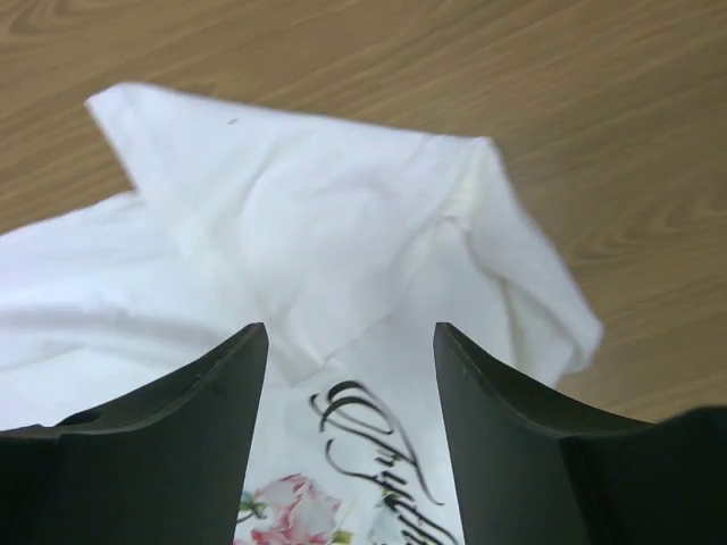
Determine if the end effector, advanced 220 mm along its pointing direction, would still be short of the white cloth seen at (x=349, y=235).
A) Yes
B) No
Answer:
B) No
Does the hand's line of travel pass the white cloth seen at (x=349, y=235) at a distance of 30 mm or less?
A) Yes
B) No
Answer:
B) No
